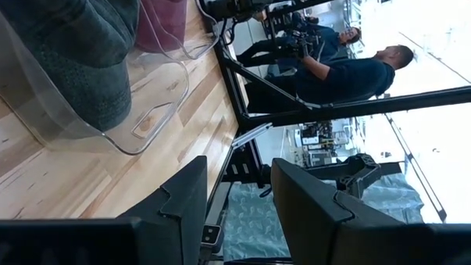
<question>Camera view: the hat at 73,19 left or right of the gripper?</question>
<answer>left</answer>
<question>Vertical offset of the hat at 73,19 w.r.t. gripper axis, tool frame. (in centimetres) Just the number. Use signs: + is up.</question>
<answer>6.7</answer>
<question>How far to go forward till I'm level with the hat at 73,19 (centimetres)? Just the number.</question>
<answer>11.1</answer>
